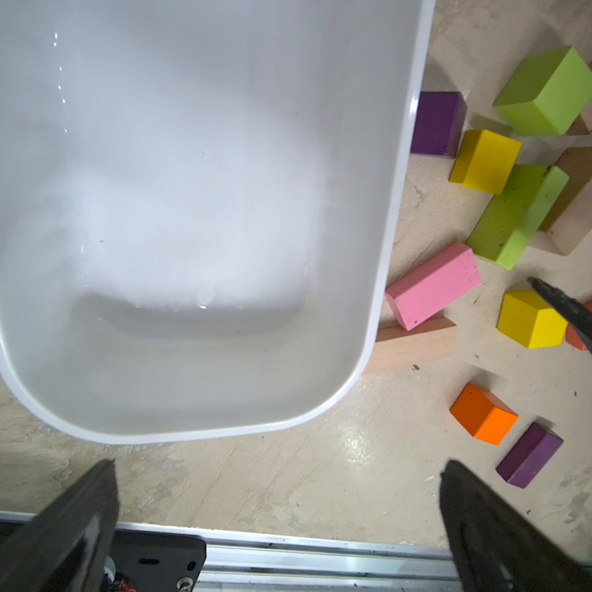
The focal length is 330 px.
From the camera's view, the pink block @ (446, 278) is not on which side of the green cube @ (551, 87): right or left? right
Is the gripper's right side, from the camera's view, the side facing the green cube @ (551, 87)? yes
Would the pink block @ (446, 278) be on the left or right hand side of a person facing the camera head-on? left
